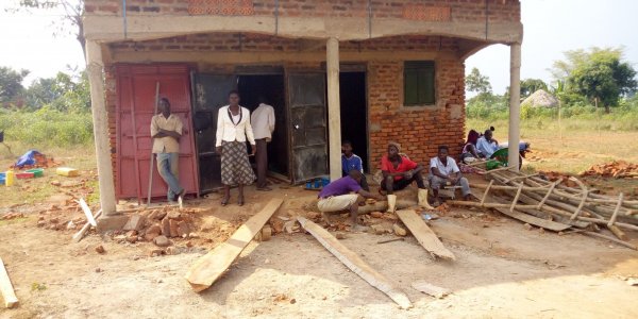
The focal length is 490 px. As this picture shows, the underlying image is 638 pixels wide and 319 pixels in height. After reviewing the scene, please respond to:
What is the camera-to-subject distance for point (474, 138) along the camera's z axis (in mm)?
10023

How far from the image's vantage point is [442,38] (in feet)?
30.0

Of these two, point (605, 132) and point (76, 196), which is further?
point (605, 132)

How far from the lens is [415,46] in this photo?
29.6ft

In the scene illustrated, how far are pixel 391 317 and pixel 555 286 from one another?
178 centimetres

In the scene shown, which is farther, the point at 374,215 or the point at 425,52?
the point at 425,52

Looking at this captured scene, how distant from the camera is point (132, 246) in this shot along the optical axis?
19.1 feet

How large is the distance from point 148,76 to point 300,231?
11.3ft

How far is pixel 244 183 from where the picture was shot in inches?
271

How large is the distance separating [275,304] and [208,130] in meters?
4.13

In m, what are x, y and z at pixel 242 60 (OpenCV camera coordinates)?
(-1.24, -1.62, 7.92)

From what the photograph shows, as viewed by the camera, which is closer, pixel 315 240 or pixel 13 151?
pixel 315 240

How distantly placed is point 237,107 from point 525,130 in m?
17.5

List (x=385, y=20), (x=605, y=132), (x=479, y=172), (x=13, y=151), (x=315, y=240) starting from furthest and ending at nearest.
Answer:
(x=605, y=132), (x=13, y=151), (x=479, y=172), (x=385, y=20), (x=315, y=240)

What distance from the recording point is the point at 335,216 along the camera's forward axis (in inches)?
263

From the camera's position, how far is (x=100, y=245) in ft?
19.0

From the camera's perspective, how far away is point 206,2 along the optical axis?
621cm

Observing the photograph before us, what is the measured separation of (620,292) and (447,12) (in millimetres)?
4638

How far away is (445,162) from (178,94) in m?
4.29

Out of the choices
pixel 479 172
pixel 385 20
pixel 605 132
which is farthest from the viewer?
pixel 605 132

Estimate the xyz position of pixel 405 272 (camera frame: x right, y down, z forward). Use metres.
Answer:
(0.89, 1.16, 4.98)

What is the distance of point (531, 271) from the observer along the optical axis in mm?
5047

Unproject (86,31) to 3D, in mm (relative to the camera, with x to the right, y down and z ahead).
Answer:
(-2786, -1537, 5824)
